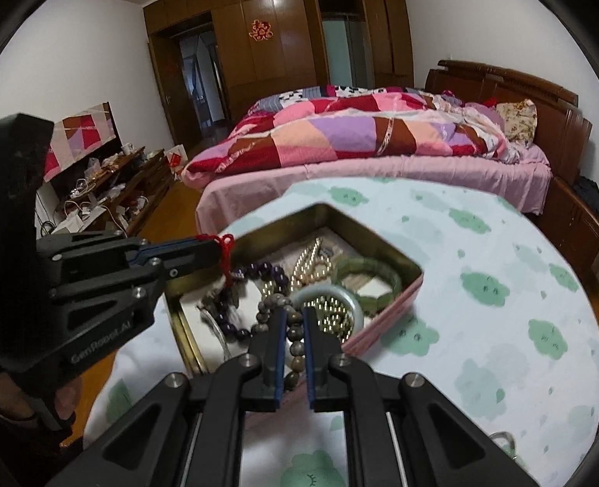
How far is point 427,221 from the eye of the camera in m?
0.292

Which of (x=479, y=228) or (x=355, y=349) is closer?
(x=355, y=349)

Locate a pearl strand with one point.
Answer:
[308, 261]

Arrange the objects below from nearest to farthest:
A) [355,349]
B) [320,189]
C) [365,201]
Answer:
[355,349] < [365,201] < [320,189]

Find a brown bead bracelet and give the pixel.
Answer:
[276, 303]

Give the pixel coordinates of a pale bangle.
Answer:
(329,296)

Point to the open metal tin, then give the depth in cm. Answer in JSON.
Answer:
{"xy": [380, 248], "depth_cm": 22.5}

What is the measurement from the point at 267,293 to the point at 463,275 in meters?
0.217

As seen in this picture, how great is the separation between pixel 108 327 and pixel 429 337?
0.751 ft

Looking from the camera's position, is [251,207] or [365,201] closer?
[365,201]

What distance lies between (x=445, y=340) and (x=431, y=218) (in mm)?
183

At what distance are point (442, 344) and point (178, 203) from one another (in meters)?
2.051

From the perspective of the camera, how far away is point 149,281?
100 mm

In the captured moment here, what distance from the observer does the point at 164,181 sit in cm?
200.0

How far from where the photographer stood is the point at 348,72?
3119mm

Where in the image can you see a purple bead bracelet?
(260,271)

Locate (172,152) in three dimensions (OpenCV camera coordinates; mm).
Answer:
(-1580, -1161, 2507)

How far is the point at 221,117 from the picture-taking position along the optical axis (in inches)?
170.27

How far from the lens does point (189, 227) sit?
59.14 inches

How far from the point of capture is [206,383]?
6.7cm

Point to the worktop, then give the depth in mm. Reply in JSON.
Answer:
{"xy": [492, 253], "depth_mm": 230}

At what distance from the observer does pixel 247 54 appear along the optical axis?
2.303m

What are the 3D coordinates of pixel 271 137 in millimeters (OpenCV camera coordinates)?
(-106, -418, 867)
